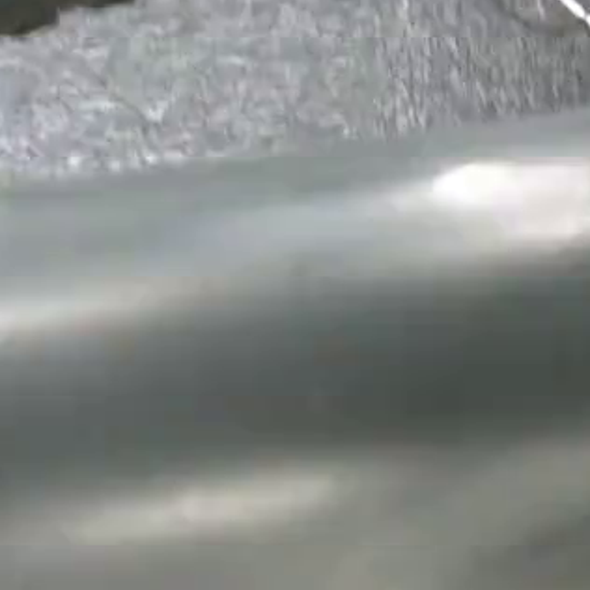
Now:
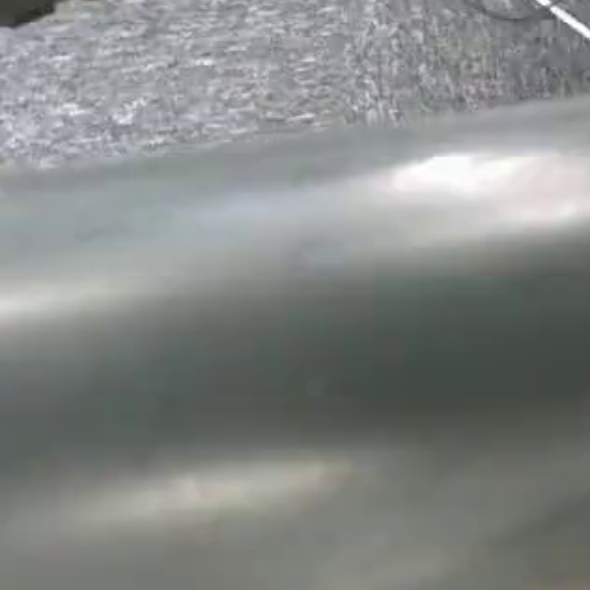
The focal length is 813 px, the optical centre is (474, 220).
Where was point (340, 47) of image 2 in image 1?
[372, 51]
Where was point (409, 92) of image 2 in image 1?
[440, 98]
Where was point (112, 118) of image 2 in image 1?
[143, 113]
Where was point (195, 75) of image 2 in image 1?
[226, 74]
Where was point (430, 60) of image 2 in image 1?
[461, 67]
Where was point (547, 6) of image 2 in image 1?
[582, 16]
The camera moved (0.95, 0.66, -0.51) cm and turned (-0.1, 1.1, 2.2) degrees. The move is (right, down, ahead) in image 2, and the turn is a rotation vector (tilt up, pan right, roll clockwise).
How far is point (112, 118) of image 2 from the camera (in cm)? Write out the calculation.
In image 1: (143, 113)
Lens distortion: small
Corrected for the turn = (143, 113) rotated by (0.1, -1.1, -2.2) degrees = (121, 124)
Disparity in x = 121 - 112 = 9 px, too small to triangulate
Depth ≈ 71.9 cm
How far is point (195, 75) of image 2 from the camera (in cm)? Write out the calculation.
In image 1: (226, 74)
Lens distortion: small
Corrected for the turn = (226, 74) rotated by (0.1, -1.1, -2.2) degrees = (203, 82)
Disparity in x = 203 - 195 = 8 px, too small to triangulate
Depth ≈ 73.7 cm
